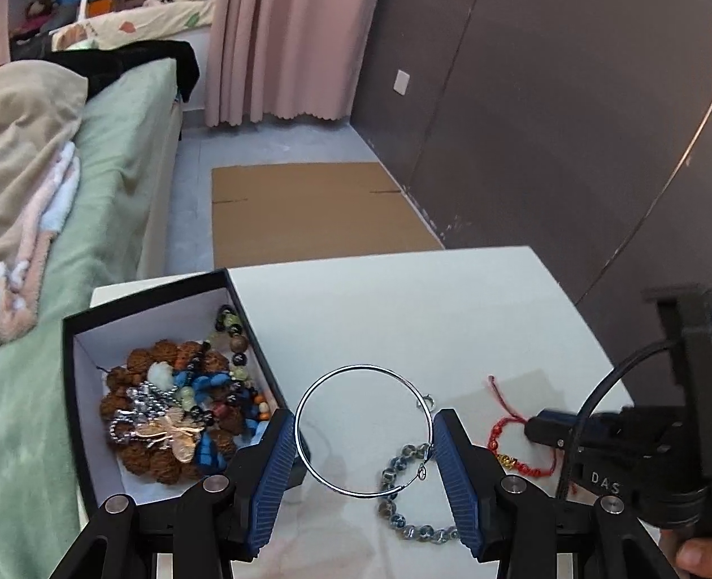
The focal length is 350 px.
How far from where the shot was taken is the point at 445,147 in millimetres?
1001

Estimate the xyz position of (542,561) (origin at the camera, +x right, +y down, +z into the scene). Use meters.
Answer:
(0.037, 0.052, 0.045)

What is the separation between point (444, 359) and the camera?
0.244 meters

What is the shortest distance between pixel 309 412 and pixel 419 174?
3.608 feet

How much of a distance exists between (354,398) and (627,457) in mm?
166

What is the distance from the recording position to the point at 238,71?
1172 millimetres

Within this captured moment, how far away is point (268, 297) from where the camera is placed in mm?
252

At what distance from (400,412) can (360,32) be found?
1567 millimetres

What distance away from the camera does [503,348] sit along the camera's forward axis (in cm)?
26.1

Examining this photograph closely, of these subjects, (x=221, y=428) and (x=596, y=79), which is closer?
(x=221, y=428)

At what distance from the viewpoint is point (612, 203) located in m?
0.526

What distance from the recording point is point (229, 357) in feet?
0.668

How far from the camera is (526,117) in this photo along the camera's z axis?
0.692 m

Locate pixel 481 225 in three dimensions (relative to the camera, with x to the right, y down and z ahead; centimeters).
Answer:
(34.3, -18.3, 90.9)

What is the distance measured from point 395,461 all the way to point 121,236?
405mm

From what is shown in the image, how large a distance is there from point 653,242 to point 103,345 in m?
0.751

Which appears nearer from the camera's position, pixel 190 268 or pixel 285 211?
pixel 190 268

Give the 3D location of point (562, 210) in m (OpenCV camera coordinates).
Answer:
(0.445, -0.183, 0.650)

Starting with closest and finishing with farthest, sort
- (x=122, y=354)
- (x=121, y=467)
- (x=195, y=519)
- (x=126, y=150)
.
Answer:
(x=195, y=519)
(x=121, y=467)
(x=122, y=354)
(x=126, y=150)

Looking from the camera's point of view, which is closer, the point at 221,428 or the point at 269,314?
the point at 221,428

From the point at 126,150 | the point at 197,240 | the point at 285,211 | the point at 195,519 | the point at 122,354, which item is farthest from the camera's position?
the point at 285,211

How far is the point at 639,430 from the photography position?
0.151m

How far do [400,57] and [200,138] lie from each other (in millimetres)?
904
